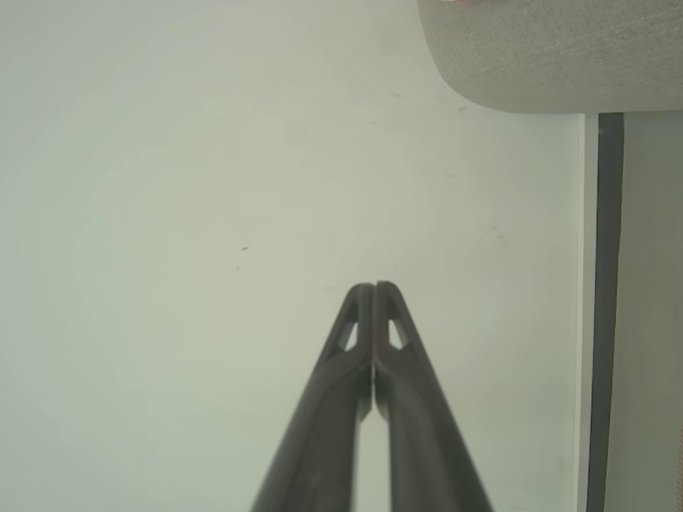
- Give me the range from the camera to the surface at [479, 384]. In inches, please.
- The depth is 26.3 inches.
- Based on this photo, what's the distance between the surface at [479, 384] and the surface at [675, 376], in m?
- I'd say 0.277 metres.
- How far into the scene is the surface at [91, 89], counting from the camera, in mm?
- Close to 543 millimetres.
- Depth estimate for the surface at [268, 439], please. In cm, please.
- 66.5 centimetres, roughly.
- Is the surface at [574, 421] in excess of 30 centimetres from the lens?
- yes
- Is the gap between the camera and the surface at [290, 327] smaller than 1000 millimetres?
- yes
